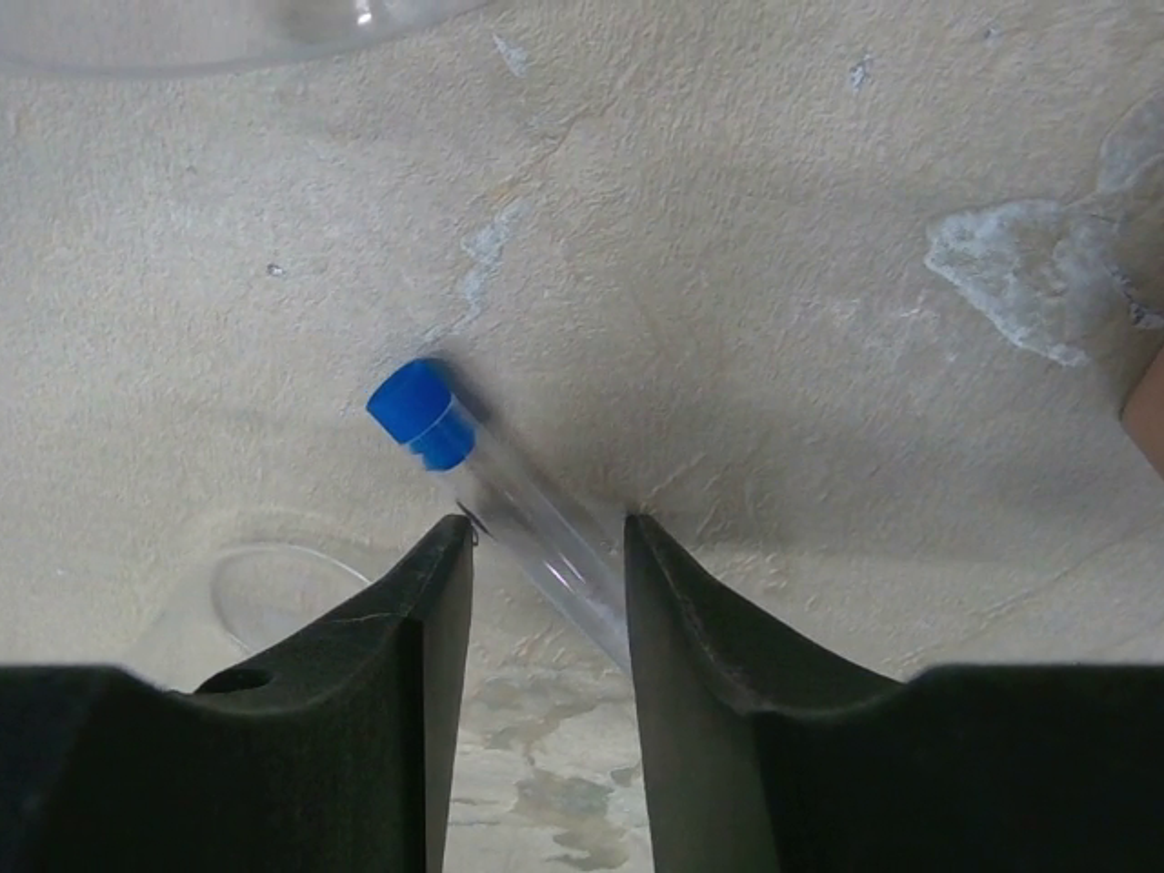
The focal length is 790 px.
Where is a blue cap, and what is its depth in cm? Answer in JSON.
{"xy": [415, 410], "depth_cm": 13.3}
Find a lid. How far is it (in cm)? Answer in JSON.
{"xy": [100, 50], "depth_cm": 11.4}
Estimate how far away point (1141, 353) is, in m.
0.12
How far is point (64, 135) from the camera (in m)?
0.12
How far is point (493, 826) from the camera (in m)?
0.22
